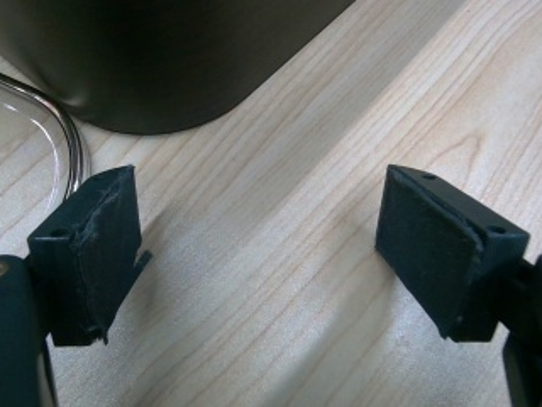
> The point at 388,187 nearer to the lens than the point at 459,58? Reply YES or NO.
YES.
> Kindly provide the distance between the point at 127,345 and the box at 154,68. Answer in inches. Number only.
2.8
> Taking depth into account, what's the distance between the point at 221,239 and the point at 388,187 in inches? Number only.
1.8
> I want to know how far the box at 154,68 is from the camera. Answer in inches. Number only.
3.6
> Measure the straight-line distance from the point at 285,294 to the point at 200,323. Answer in inches. Number only.
0.9
> Next, the distance between the point at 117,314 and the point at 459,58. Answer in inches. Number only.
5.8
